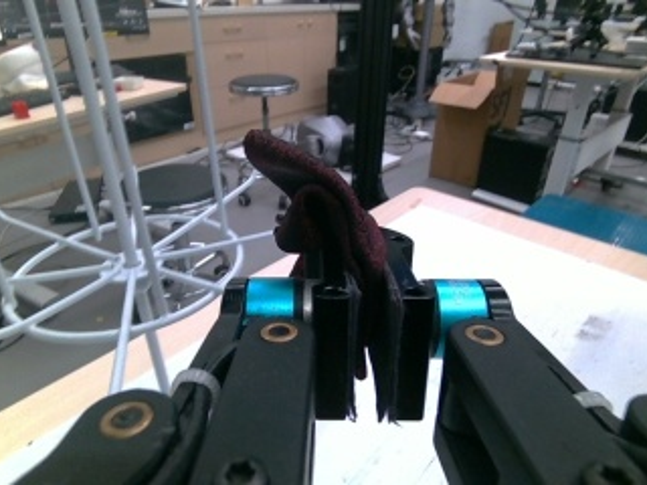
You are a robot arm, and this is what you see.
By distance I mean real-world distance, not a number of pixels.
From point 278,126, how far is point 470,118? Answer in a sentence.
It's about 1.58 meters.

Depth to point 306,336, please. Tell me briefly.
Maybe 0.07 meters.

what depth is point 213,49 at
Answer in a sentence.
It's roughly 2.72 meters from the lens.

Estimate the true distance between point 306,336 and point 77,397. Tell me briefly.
Best guess: 0.42 meters.

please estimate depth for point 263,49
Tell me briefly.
Estimated at 3.01 meters.

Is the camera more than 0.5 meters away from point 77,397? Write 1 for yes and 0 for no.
0

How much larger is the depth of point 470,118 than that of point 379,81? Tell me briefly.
Roughly 0.85 meters.

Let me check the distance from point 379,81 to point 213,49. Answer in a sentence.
The distance is about 1.70 meters.

